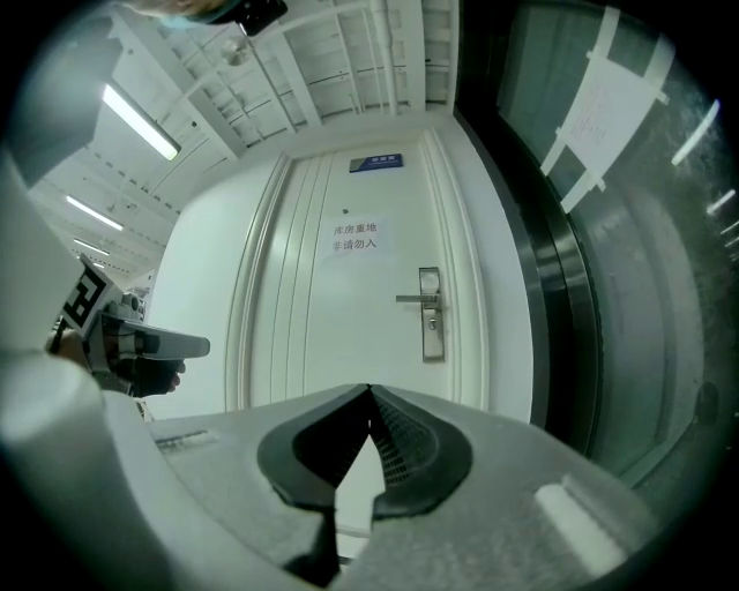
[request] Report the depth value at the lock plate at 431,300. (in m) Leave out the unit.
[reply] 0.569
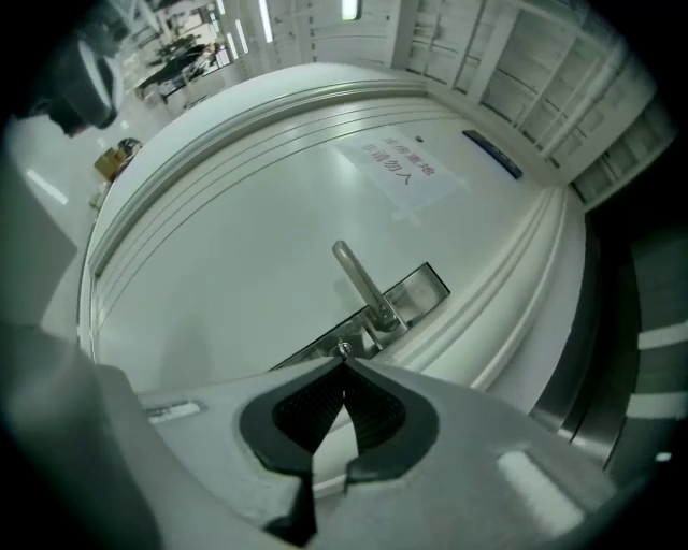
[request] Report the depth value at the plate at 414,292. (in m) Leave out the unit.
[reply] 0.246
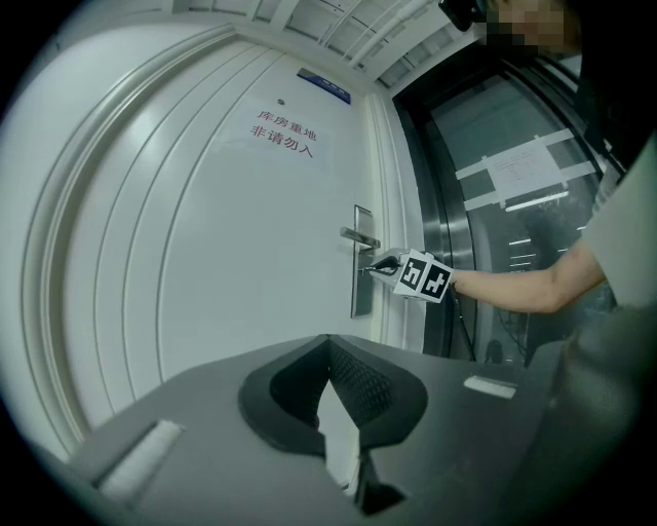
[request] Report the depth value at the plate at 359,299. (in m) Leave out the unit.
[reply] 0.414
